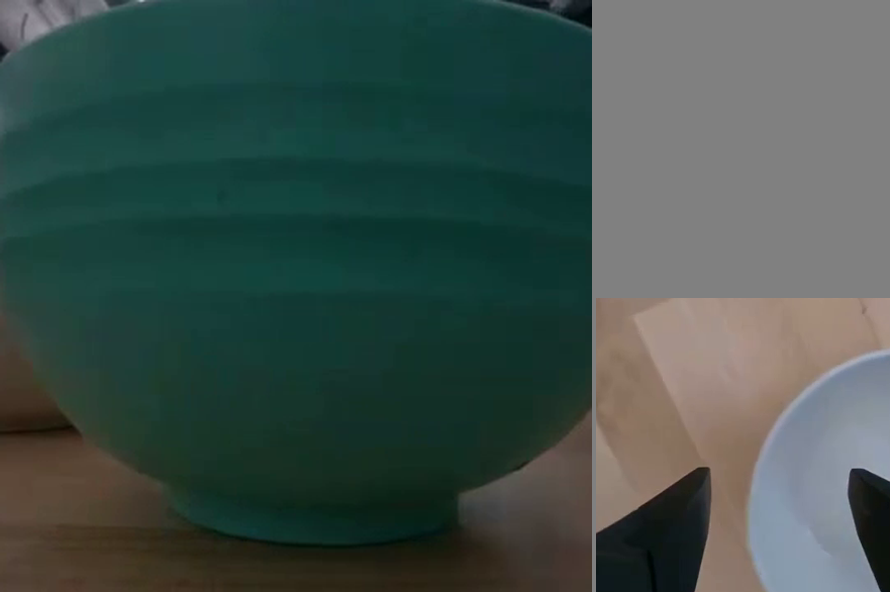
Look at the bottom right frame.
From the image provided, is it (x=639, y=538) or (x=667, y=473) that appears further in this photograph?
(x=667, y=473)

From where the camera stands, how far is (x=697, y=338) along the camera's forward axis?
0.203m

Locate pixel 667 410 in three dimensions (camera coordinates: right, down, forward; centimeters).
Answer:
(-4.8, -2.2, 20.6)

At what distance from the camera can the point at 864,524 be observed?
0.318 feet

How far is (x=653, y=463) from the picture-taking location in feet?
0.683

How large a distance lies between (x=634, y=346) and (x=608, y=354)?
16 mm

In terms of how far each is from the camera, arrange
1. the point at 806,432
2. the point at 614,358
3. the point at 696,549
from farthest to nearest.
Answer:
the point at 806,432 > the point at 614,358 > the point at 696,549

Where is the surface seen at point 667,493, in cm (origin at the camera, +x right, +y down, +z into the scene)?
(-2.0, 1.3, 8.5)

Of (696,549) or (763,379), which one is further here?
(763,379)

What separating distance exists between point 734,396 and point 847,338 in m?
0.086

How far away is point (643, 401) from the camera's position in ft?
0.666

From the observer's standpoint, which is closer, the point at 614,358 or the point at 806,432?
the point at 614,358

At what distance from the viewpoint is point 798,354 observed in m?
0.214

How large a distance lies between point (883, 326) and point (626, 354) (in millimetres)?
173

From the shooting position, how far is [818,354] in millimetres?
216

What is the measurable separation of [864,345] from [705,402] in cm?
11.5

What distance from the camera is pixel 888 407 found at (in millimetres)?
219

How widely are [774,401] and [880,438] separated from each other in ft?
0.266

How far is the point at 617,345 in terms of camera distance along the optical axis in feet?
0.646

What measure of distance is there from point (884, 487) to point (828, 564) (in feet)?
0.534

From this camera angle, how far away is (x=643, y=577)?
6.4cm

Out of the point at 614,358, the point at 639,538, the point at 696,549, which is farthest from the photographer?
the point at 614,358

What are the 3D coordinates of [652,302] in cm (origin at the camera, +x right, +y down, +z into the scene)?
(-5.6, -8.8, 19.7)
